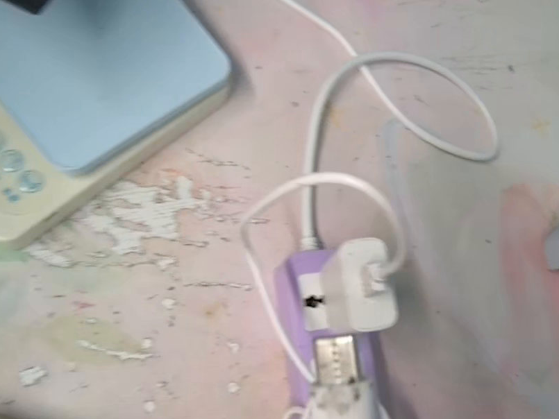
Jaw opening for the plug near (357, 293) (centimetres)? 3.0 cm
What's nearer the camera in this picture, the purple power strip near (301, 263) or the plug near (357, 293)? The plug.
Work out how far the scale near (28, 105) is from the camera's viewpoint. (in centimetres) Estimated at 26.5 cm.
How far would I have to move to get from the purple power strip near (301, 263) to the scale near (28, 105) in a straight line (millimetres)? About 179 mm.
